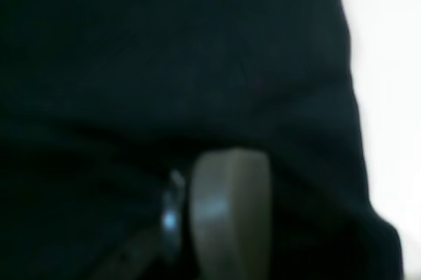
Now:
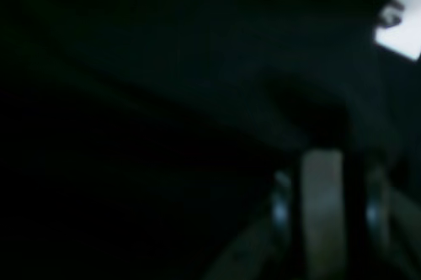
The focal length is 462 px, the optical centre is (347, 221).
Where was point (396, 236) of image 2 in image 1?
on the gripper
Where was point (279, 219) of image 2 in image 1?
on the gripper
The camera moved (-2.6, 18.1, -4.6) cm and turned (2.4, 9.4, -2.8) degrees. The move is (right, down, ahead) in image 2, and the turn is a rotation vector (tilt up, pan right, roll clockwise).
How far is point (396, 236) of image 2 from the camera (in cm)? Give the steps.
Same point in image 1: it moves with the camera, so can't triangulate
Estimated depth ≈ 9.0 cm
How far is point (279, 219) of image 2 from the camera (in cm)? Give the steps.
Same point in image 1: it moves with the camera, so can't triangulate
Estimated depth ≈ 9.5 cm
